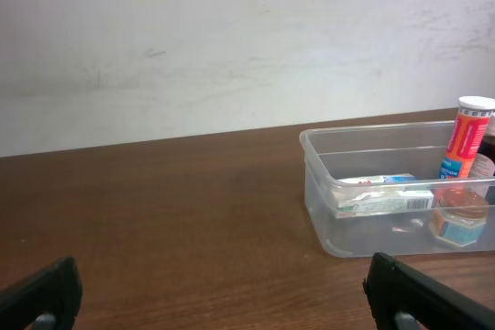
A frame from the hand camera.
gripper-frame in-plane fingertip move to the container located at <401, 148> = Right 22.6 cm, down 7.5 cm
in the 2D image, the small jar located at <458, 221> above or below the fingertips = Above
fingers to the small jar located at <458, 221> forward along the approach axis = 16.6 cm
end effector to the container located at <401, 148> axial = 28.2 cm
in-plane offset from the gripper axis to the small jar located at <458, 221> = Right 22.9 cm, down 10.4 cm
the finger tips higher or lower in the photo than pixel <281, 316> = Higher
